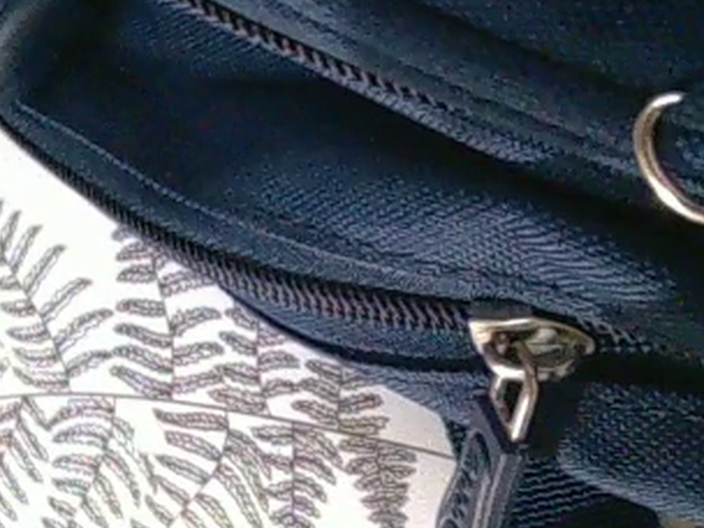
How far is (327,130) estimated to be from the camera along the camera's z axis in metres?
0.108

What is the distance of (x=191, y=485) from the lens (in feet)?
0.514

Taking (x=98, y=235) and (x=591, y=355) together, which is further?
(x=98, y=235)

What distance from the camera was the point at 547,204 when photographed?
0.089 meters

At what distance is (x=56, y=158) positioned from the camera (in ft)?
0.440

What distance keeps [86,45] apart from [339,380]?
0.213ft

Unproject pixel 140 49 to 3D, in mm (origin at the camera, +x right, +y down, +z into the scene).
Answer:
(-30, -31, 128)

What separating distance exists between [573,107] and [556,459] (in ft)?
0.152

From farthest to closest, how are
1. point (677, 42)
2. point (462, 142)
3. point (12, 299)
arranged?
point (12, 299), point (462, 142), point (677, 42)

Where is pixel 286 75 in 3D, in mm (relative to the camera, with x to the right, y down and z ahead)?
(-9, -24, 115)

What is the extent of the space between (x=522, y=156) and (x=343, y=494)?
7.5 cm

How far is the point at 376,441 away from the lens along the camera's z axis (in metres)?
0.142

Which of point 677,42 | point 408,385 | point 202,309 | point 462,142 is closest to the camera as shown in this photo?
point 677,42

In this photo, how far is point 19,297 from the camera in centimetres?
17.9

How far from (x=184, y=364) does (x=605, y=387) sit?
82 mm

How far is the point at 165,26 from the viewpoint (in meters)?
0.124

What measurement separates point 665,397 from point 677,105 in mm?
38

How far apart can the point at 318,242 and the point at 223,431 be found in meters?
0.060

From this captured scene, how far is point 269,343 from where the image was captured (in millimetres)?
151

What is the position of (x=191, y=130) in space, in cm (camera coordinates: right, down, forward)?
(-2.2, -1.8, 12.1)

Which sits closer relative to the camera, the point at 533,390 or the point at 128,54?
the point at 533,390

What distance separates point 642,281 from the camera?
85mm

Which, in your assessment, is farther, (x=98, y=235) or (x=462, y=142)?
(x=98, y=235)
